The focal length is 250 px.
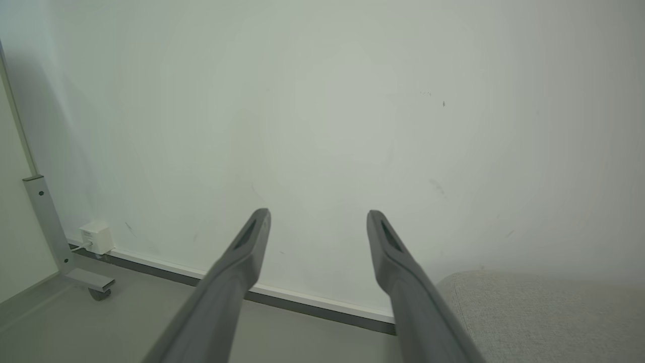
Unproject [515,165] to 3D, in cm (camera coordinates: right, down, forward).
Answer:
(37.8, -7.1, 45.7)

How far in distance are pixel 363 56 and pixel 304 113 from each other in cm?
15.8

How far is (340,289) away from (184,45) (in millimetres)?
713

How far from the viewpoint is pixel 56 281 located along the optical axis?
728mm

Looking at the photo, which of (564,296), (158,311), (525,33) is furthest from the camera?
(158,311)

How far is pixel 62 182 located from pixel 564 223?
144.1cm

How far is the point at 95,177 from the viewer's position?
77.3 cm

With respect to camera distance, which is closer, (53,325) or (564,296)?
(564,296)

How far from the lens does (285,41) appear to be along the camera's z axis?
48.8 cm

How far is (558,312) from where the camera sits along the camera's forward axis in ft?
0.981

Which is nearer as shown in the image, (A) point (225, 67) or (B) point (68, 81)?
(A) point (225, 67)

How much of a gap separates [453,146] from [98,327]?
1003 millimetres

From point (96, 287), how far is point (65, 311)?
12.6 cm

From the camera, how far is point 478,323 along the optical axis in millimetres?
316

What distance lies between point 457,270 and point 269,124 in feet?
1.809

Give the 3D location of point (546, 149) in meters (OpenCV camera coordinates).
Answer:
(0.422, -0.097, 0.432)

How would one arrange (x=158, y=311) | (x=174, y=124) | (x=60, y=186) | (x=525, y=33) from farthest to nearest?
(x=60, y=186), (x=158, y=311), (x=174, y=124), (x=525, y=33)

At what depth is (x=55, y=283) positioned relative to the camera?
73.0cm

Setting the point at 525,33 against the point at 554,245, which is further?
the point at 554,245

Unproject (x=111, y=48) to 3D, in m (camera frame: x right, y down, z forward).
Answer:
(-0.522, -0.390, 0.596)

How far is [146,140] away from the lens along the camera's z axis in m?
0.666

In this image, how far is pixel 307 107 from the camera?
1.714 ft

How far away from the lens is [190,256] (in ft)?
2.578
